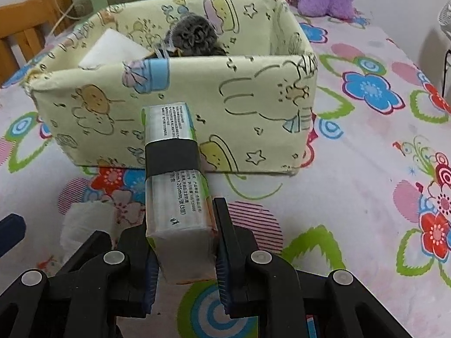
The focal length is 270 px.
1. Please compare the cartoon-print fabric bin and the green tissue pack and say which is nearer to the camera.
green tissue pack
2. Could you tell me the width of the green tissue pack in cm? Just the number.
2
